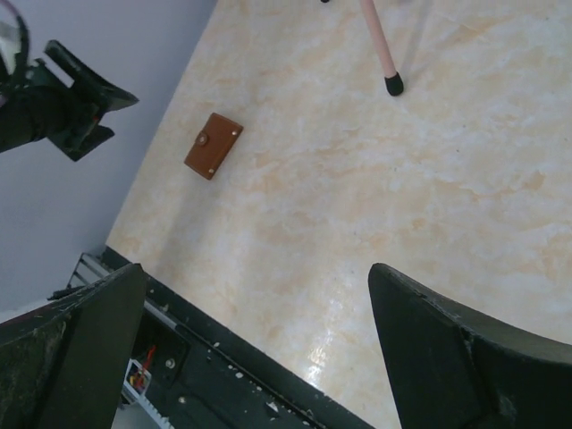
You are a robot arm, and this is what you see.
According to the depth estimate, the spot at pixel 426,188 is 0.431 m from the camera.
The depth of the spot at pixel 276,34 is 0.671 m.
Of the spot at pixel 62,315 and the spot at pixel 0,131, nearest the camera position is the spot at pixel 62,315.
